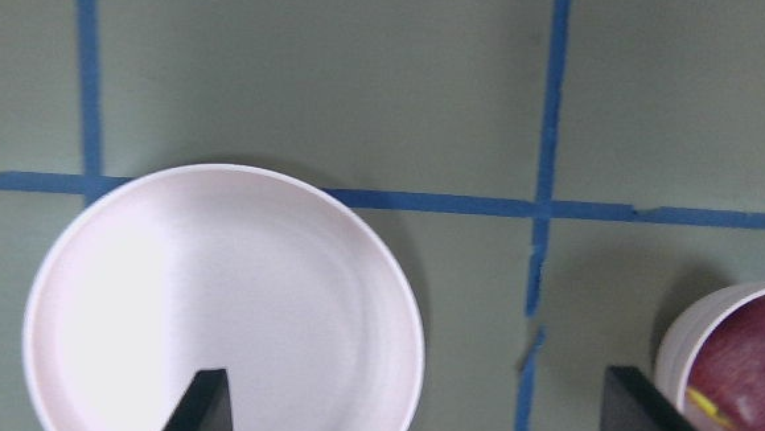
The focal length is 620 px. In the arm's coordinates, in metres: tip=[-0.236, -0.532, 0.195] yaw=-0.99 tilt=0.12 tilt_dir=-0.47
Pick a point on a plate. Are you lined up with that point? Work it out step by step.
Plate: at (234, 267)
Going straight down, the gripper lands at: (367, 264)
Error right in the image ≈ -0.070 m
Error up in the image ≈ -0.003 m
Image right, in the arm's axes = (cos(yaw), sin(yaw)) = (cos(-0.99), sin(-0.99)) = (0.549, -0.836)
Image up, in the arm's axes = (-sin(yaw), cos(yaw)) = (0.836, 0.549)
Move = error right * image right + error up * image up = -0.070 * (0.549, -0.836) + (-0.003) * (0.836, 0.549) = (-0.041, 0.057) m
Target = tip + move = (-0.236, -0.532) + (-0.041, 0.057) = (-0.277, -0.475) m
Length of the move = sqrt((-0.041)^2 + 0.057^2) = 0.070 m
Lined up (within 0.02 m)? 0.070 >= 0.02, so no
